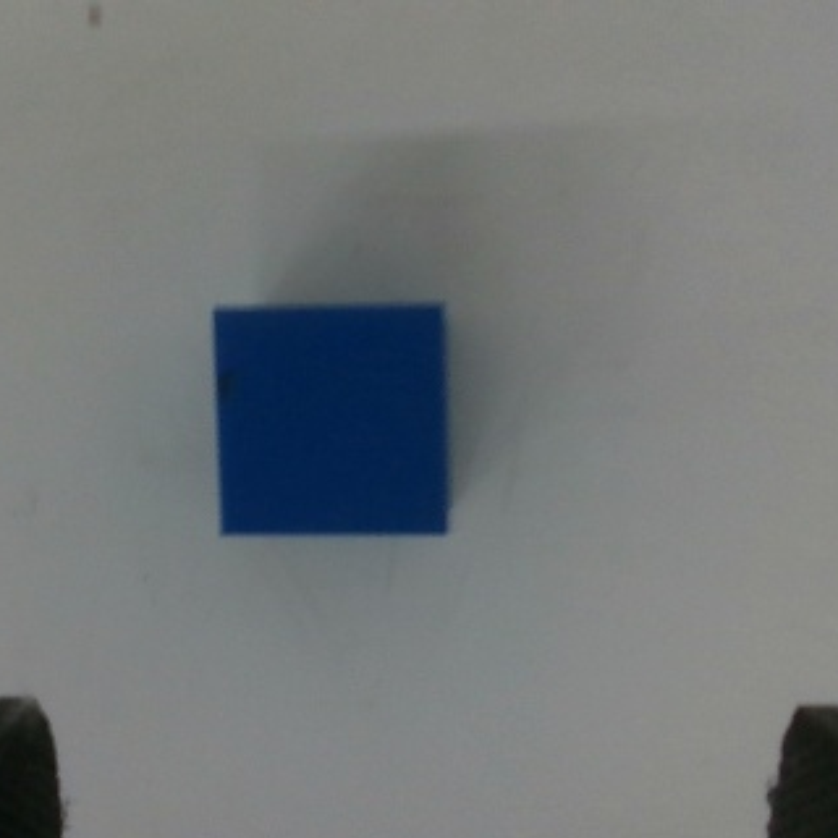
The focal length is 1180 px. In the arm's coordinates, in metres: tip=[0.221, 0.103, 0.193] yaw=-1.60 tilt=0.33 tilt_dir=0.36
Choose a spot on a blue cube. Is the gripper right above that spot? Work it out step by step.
Blue cube: at (328, 417)
Where the gripper would land: (468, 554)
Error right in the image: about -0.030 m
Error up in the image: about 0.035 m
Image right, in the arm's axes = (cos(yaw), sin(yaw)) = (cos(-1.60), sin(-1.60)) = (-0.029, -1.000)
Image up, in the arm's axes = (-sin(yaw), cos(yaw)) = (1.000, -0.029)
Move = error right * image right + error up * image up = -0.030 * (-0.029, -1.000) + 0.035 * (1.000, -0.029) = (0.036, 0.029) m
Goal = tip + move = (0.221, 0.103) + (0.036, 0.029) = (0.257, 0.132) m
Distance to move = sqrt(0.036^2 + 0.029^2) = 0.046 m
Lined up (within 0.02 m)? 0.046 >= 0.02, so no
